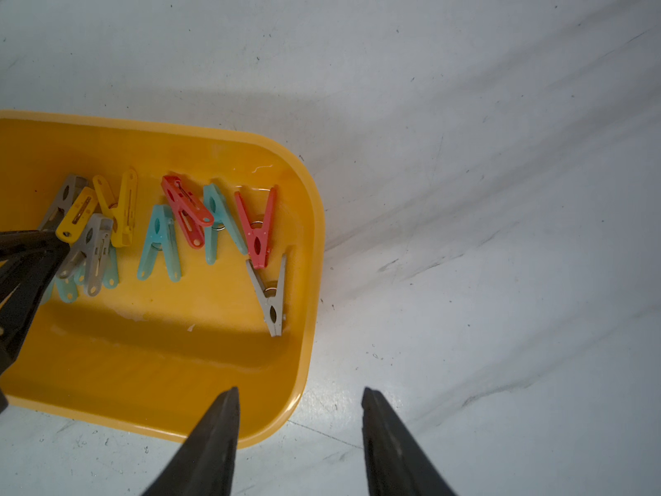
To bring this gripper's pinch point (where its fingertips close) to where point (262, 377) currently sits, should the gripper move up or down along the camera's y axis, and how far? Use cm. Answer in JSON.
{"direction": "down", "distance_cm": 3.8}

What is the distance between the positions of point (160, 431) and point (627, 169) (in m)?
0.337

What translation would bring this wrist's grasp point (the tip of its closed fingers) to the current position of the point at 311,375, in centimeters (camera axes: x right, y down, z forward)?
(-0.6, 4.0, 11.7)

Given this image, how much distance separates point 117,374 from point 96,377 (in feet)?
0.039

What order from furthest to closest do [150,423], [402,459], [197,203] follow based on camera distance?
1. [197,203]
2. [150,423]
3. [402,459]

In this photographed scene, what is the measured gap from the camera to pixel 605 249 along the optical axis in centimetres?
21.3

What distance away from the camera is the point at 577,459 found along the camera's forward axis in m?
0.213

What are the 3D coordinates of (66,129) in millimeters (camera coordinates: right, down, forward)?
(-160, -67, 152)

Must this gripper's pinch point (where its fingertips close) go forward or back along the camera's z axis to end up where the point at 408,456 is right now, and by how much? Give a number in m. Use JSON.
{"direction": "back", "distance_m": 0.027}

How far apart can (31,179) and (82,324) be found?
0.109 m

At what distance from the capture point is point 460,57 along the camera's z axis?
0.694 feet

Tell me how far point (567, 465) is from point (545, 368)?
0.212 ft

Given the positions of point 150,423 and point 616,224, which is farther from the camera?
point 616,224

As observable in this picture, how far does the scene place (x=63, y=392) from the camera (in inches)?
6.08

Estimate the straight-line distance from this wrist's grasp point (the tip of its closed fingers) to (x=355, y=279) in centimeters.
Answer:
12.3

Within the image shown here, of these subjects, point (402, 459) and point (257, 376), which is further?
point (257, 376)

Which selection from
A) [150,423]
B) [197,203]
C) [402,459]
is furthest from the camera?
[197,203]

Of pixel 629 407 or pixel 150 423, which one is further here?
pixel 629 407

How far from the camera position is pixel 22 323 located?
0.449 feet

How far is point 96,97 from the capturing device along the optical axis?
210 millimetres

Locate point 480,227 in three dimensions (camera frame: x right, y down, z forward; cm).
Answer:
(10.6, -1.3, 21.2)

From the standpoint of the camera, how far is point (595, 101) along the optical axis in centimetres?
21.2

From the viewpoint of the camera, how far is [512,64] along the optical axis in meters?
0.212

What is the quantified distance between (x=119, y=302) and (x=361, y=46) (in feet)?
0.867

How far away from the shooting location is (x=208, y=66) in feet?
0.690

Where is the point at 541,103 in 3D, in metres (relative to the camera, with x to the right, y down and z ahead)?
(0.147, -0.095, 0.212)

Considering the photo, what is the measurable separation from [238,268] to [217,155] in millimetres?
79
